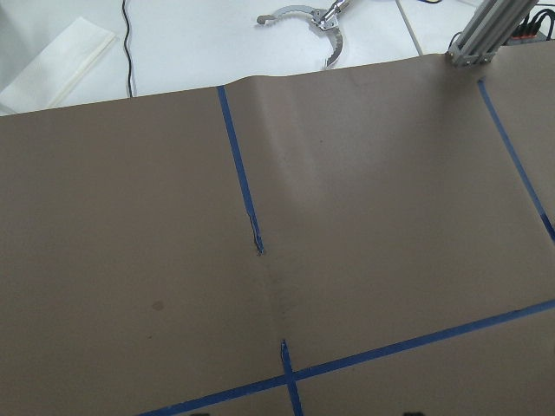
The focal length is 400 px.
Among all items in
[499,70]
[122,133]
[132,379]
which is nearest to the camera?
[132,379]

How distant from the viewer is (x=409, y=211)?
543 millimetres

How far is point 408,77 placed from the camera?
2.036 ft

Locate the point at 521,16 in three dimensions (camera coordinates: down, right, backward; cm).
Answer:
(-26.7, 33.4, -54.9)

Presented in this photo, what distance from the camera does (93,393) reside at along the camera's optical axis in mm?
430

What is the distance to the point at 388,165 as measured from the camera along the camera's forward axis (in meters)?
0.563

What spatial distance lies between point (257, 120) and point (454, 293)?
1.142 ft

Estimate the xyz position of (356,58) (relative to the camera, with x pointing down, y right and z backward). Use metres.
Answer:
(-0.285, 0.148, -0.756)

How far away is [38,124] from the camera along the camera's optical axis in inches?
20.95

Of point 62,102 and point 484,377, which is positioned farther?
point 62,102

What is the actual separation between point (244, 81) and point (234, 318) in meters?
0.334

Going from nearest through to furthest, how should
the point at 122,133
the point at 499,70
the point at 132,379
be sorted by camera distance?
the point at 132,379, the point at 122,133, the point at 499,70

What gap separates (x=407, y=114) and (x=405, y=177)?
4.06 inches

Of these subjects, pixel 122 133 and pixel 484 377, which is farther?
pixel 122 133

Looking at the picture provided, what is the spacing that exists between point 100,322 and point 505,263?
0.509 meters

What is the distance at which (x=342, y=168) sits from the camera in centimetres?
55.5

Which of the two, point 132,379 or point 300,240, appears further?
point 300,240

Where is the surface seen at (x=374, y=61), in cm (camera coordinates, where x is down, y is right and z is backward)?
(-28.1, 18.1, -75.9)

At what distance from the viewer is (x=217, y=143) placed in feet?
1.802

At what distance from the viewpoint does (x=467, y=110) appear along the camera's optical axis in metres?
0.610

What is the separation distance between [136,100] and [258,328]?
350mm

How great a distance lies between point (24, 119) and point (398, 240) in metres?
0.519

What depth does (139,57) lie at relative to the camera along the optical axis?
2.325 ft
